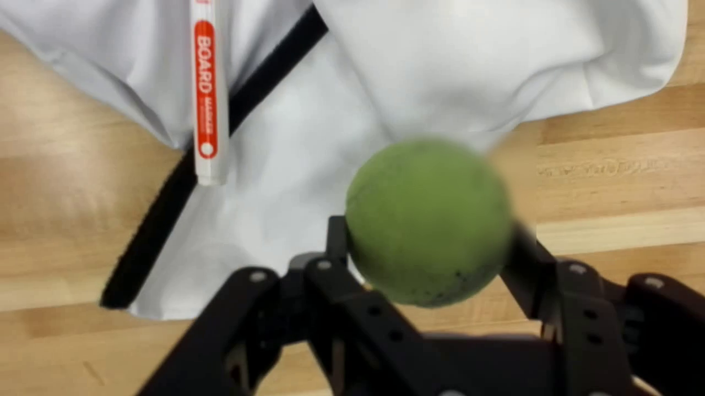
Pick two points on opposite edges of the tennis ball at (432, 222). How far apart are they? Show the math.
True size ≈ 5.8 cm
Edges: (349, 234), (510, 211)
Size in pixels = √((510 − 349)² + (234 − 211)²) = 163 px
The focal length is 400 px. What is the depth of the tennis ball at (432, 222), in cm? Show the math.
Depth = focal length × true size ÷ size in pixels = 400 × 5.8 ÷ 163 = 14.2 cm
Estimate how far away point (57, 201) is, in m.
0.226
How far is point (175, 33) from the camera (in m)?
0.175
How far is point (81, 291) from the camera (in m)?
0.255
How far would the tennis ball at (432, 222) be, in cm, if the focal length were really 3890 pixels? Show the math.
Depth = focal length × true size ÷ size in pixels = 3890 × 5.8 ÷ 163 = 138.4 cm
